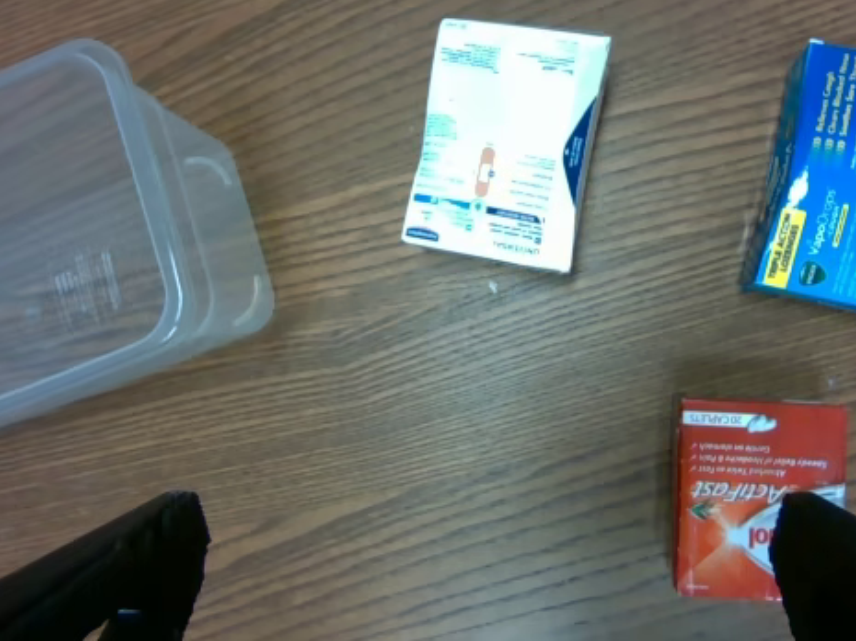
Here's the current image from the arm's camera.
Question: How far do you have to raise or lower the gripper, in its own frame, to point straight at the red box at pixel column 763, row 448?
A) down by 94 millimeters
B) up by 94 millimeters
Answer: A

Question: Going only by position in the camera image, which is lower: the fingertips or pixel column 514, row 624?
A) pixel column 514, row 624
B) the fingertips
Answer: A

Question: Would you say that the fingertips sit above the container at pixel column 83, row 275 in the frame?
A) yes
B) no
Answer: B

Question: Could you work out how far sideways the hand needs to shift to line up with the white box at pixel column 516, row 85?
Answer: Right by 15 millimeters

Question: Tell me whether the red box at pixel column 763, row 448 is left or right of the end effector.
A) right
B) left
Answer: A

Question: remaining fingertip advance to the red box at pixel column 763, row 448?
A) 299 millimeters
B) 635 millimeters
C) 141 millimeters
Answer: C

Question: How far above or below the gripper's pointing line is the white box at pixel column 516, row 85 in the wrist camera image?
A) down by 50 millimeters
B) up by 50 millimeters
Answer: B

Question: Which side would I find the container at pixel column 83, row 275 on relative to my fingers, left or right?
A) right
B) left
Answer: B

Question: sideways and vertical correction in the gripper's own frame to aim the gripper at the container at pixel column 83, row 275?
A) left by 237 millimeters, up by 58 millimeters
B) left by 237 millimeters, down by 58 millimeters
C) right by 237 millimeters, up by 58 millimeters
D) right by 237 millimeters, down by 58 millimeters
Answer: B

